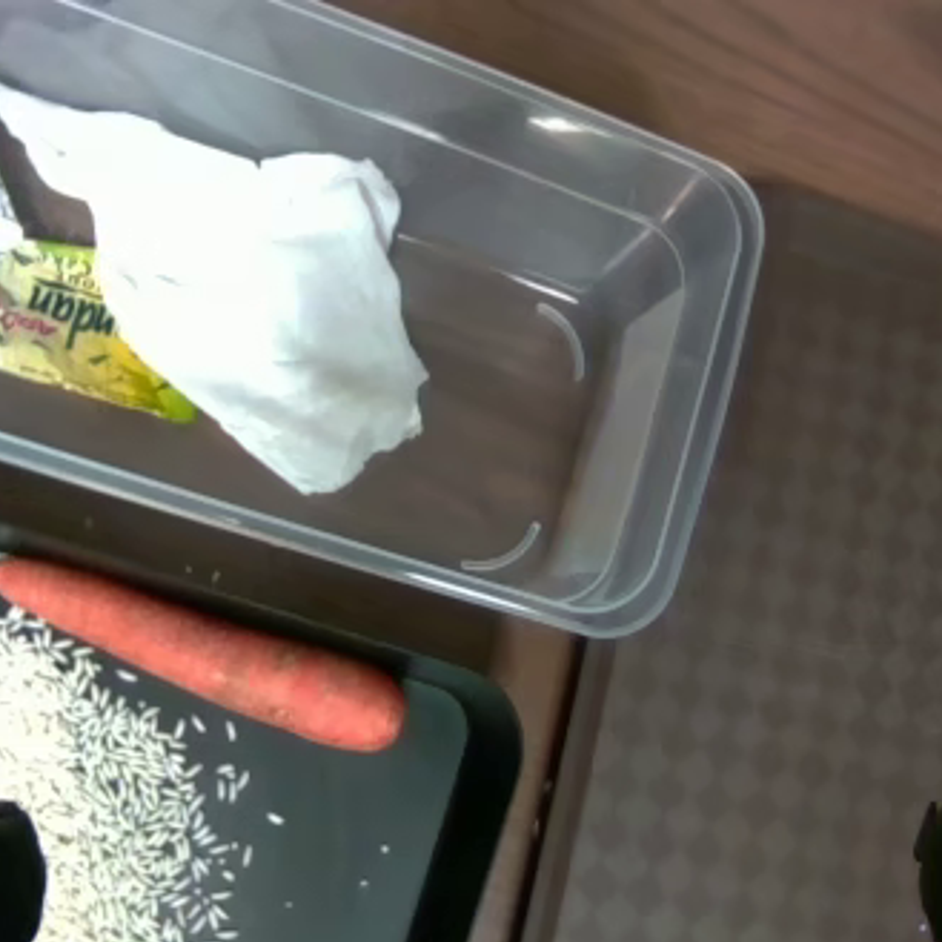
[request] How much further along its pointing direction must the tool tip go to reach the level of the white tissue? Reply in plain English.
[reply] Approx. 22.3 cm.
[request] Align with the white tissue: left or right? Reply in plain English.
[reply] Left for the white tissue.
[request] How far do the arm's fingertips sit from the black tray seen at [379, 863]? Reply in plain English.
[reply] About 22.9 cm from the black tray seen at [379, 863].
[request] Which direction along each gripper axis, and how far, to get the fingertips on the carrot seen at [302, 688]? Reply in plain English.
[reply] Measured from the fingertips in gripper coordinates, the carrot seen at [302, 688] lies 5.5 cm left, 10.0 cm down and 16.1 cm forward.
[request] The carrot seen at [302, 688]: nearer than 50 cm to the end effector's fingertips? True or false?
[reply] True.
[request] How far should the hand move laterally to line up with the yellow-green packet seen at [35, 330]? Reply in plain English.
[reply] Looks like 14.1 cm left.
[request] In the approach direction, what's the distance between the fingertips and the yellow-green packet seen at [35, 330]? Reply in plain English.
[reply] I'd say 21.5 cm.
